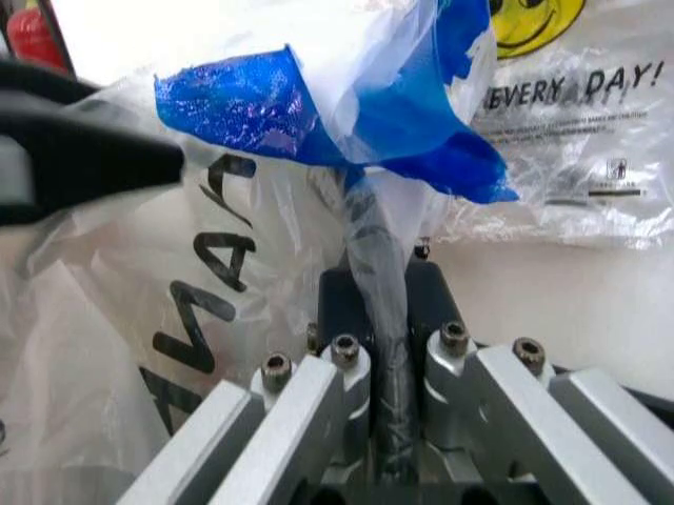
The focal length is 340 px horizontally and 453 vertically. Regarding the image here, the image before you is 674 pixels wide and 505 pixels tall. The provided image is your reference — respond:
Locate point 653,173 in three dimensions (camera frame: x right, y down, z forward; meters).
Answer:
(0.277, -0.054, 0.292)

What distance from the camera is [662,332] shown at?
34.0 centimetres

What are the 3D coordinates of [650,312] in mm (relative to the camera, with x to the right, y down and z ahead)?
(318, 43, 339)

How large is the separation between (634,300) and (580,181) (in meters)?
0.116

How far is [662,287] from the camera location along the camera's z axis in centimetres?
32.7

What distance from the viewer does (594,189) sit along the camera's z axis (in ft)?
1.023

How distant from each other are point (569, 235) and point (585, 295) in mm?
67

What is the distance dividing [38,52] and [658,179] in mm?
1008

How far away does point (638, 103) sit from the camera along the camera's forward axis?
0.283 m

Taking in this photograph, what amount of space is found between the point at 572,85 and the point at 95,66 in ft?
2.542

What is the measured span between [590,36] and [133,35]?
0.639 m

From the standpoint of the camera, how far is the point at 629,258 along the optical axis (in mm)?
328

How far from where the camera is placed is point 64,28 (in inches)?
25.68

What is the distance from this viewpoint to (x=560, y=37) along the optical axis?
11.47 inches

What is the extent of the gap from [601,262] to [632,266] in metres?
0.025

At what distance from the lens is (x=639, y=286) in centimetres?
33.4

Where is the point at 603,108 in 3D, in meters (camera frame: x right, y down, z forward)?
(0.236, -0.096, 0.294)

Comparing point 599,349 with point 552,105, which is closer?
point 552,105

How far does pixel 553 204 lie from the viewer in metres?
0.325

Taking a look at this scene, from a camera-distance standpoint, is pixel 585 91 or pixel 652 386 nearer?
pixel 585 91

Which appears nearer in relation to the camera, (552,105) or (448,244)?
(552,105)
